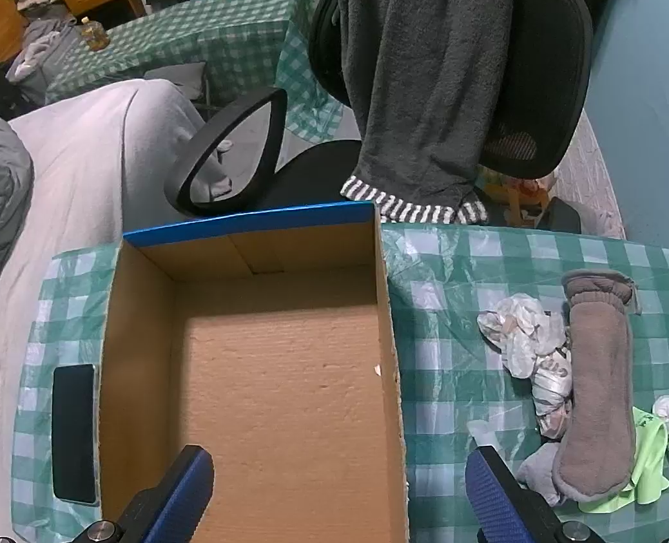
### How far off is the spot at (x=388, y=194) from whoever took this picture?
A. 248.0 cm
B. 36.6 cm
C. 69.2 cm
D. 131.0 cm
C

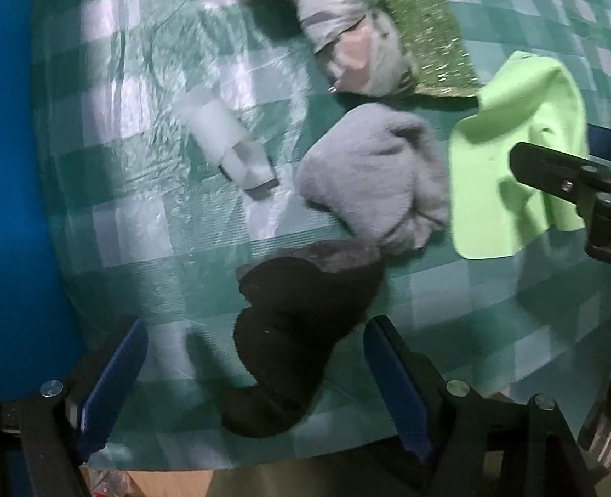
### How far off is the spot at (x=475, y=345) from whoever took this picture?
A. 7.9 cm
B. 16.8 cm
B

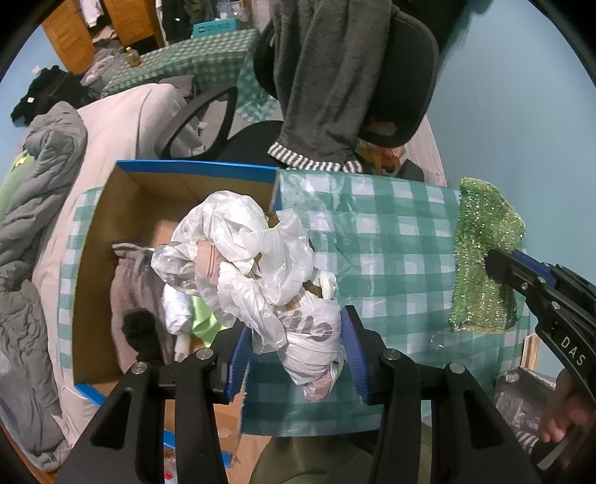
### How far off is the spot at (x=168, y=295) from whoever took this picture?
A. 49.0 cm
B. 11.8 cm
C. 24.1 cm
C

